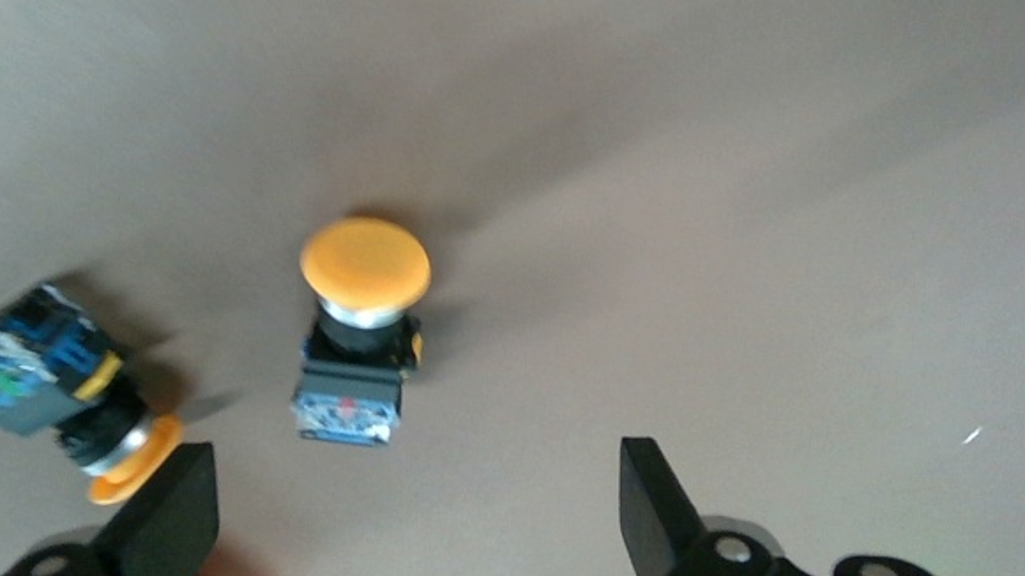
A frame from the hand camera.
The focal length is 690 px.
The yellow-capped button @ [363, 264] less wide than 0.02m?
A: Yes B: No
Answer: B: No
